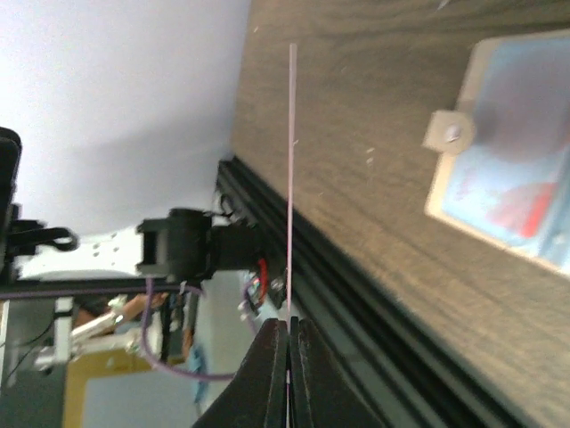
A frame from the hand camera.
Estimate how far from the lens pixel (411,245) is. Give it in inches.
About 9.5 inches.

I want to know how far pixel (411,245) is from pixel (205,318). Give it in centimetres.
About 64.2 centimetres.

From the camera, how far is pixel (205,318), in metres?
About 0.785 metres.

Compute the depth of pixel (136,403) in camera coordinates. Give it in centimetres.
About 286.5 centimetres.

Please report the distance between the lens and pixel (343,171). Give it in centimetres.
About 31.9 centimetres.

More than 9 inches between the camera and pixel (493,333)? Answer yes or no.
No.

